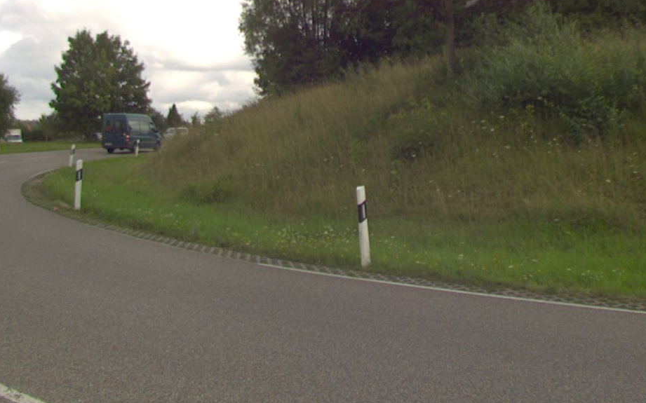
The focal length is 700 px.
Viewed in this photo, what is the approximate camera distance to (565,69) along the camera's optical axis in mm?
14342

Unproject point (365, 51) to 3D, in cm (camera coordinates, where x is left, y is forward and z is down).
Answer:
(-182, 2965, -625)

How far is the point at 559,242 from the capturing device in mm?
11194

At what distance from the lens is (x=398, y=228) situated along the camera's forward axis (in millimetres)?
12797

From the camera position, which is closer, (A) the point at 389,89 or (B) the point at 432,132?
(B) the point at 432,132

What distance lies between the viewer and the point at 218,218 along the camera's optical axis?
48.4ft

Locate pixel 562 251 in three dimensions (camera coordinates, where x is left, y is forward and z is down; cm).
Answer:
(-358, 1079, 71)

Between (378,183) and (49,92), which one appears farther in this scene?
(49,92)

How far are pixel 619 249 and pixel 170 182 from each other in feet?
44.3

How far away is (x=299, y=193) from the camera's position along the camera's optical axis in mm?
15511

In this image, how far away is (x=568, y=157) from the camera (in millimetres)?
13347

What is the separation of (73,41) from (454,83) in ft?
188

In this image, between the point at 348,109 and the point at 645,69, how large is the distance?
25.4ft

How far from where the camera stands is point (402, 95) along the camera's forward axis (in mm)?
18178

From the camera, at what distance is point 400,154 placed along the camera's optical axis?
1510cm

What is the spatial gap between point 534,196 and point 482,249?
6.18 feet

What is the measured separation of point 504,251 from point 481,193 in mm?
2541

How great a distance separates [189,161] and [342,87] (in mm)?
5387

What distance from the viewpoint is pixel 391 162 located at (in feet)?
49.3

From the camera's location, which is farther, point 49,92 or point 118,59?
point 118,59

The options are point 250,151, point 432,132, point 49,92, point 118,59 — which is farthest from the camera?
point 118,59

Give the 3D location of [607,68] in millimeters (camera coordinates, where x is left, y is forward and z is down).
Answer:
(-5861, 14524, -2684)

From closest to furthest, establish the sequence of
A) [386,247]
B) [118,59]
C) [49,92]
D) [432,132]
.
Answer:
[386,247] < [432,132] < [49,92] < [118,59]
